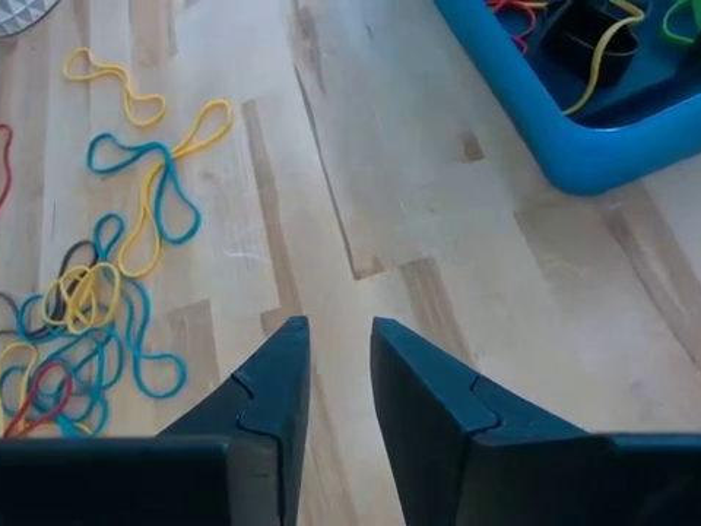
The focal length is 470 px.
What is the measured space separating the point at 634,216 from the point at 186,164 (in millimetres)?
265

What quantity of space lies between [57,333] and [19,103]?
248mm

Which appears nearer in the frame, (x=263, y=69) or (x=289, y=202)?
(x=289, y=202)

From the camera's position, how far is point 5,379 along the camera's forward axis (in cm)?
29.7

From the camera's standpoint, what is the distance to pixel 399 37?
0.312 meters

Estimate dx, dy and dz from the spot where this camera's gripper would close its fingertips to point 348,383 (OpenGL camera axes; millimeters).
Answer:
(-1, -42, -131)

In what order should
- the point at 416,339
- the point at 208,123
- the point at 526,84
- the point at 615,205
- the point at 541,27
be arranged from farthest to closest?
the point at 208,123 > the point at 541,27 > the point at 615,205 > the point at 526,84 > the point at 416,339

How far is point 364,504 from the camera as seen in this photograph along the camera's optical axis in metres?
0.219

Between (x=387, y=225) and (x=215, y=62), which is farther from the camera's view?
(x=215, y=62)

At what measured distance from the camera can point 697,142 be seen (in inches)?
8.60

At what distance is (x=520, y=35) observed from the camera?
28.1 cm

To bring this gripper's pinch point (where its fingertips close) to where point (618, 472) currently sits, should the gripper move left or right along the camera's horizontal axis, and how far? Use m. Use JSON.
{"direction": "right", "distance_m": 0.021}

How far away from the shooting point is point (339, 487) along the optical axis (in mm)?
224

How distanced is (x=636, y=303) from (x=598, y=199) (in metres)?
0.053

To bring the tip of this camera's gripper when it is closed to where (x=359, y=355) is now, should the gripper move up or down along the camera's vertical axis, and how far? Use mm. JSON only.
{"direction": "down", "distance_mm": 29}

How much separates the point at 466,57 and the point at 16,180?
0.359 m

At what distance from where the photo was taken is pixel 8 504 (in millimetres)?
32

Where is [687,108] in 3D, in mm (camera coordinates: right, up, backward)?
(118, 55, -179)

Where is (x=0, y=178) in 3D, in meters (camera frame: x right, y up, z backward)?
(-0.297, 0.071, -0.374)

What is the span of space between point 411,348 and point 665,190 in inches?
8.05

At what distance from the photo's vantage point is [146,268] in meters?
0.298

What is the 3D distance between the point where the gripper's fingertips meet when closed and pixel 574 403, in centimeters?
14.7

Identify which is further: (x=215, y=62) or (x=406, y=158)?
(x=215, y=62)

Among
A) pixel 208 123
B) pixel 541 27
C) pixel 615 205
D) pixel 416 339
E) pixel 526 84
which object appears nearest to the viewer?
pixel 416 339

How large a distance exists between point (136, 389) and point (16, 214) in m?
0.199

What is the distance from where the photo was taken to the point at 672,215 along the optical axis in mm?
231

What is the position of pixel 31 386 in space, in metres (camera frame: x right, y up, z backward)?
(-0.207, -0.080, -0.288)
